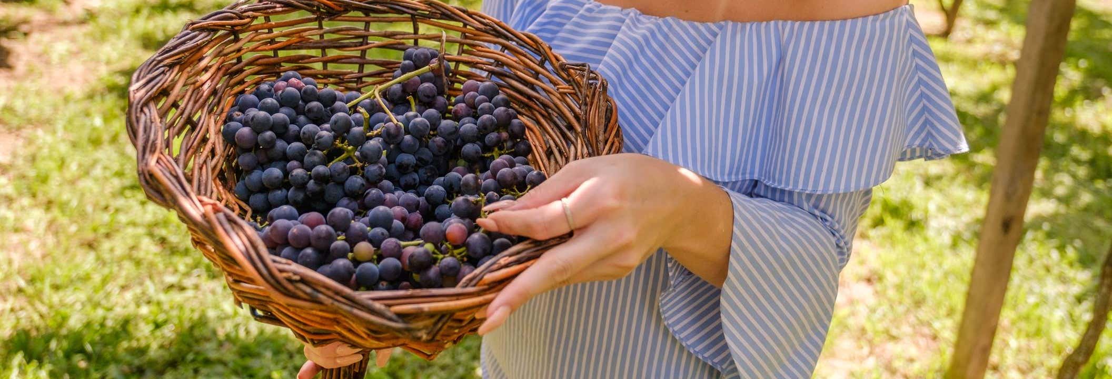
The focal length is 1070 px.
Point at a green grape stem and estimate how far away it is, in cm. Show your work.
Position in the image: (391, 83)
Endpoints: (347, 105), (438, 61)
Apparent size = sqrt((438 - 347)^2 + (105 - 61)^2) = 101 px
Real size: about 7.0 cm
Distance from the camera = focal length * real size / apparent size = 1070 * 7.0 / 101 = 74.2 cm
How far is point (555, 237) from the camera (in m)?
0.594
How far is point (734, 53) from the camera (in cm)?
76.4
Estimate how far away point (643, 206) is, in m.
0.603
